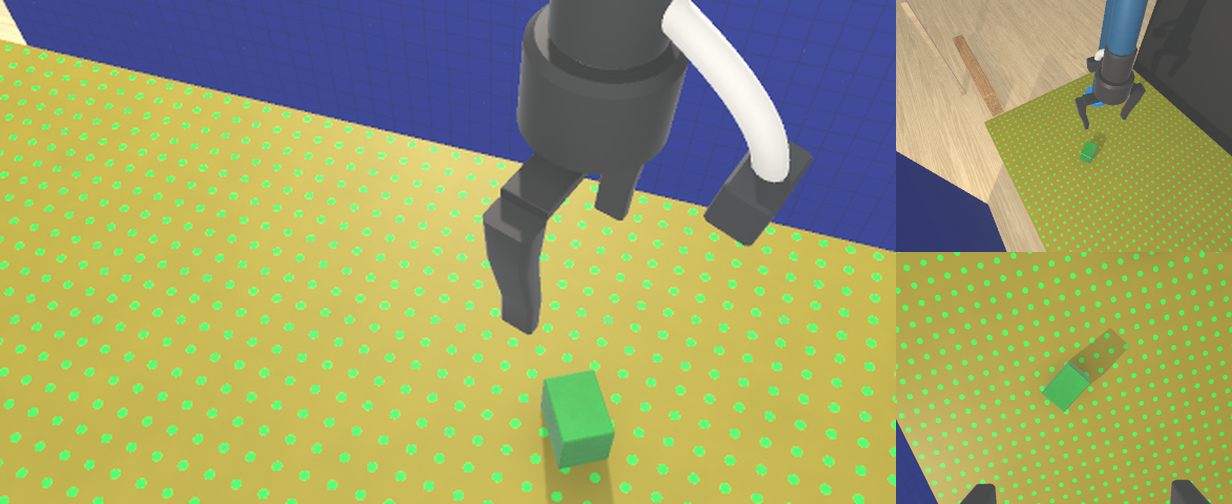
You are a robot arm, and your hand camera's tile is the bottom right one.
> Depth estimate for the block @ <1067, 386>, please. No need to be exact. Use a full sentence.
Looking through the camera, the block @ <1067, 386> is about 11 inches away.
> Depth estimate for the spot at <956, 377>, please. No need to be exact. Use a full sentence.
Looking through the camera, the spot at <956, 377> is about 13 inches away.
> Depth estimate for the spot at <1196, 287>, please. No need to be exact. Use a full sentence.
Looking through the camera, the spot at <1196, 287> is about 11 inches away.
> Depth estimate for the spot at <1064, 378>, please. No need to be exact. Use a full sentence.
Looking through the camera, the spot at <1064, 378> is about 11 inches away.
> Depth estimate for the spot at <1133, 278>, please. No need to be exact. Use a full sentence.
Looking through the camera, the spot at <1133, 278> is about 11 inches away.
